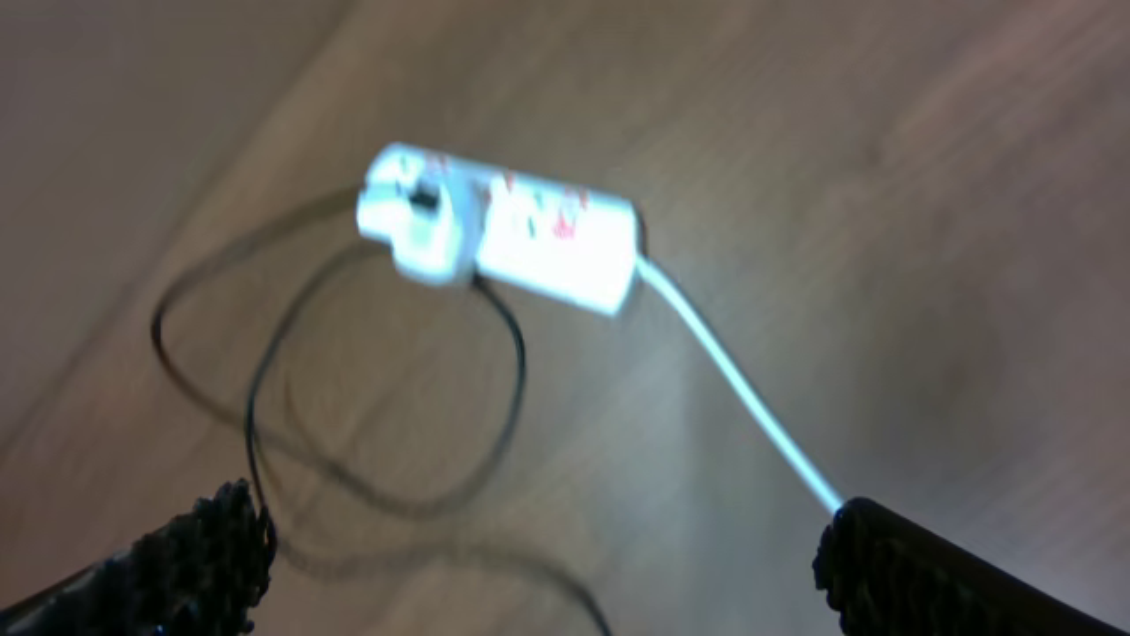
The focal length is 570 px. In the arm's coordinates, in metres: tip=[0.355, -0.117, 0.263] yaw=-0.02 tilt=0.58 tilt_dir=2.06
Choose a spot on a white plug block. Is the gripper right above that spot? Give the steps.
White plug block: pixel (516, 227)
Where the gripper would land: (693, 403)
Gap right in the image: about -0.109 m
Gap up in the image: about 0.112 m
Image right, in the arm's axes = (cos(yaw), sin(yaw)) = (cos(-0.02), sin(-0.02)) = (1.000, -0.020)
Image up, in the arm's axes = (-sin(yaw), cos(yaw)) = (0.020, 1.000)
Move = gap right * image right + gap up * image up = -0.109 * (1.000, -0.020) + 0.112 * (0.020, 1.000) = (-0.107, 0.114) m
Goal = tip + move = (0.355, -0.117) + (-0.107, 0.114) = (0.248, -0.003) m
Length of the move = sqrt((-0.107)^2 + 0.114^2) = 0.156 m
Lined up (within 0.02 m)? 0.156 >= 0.02, so no
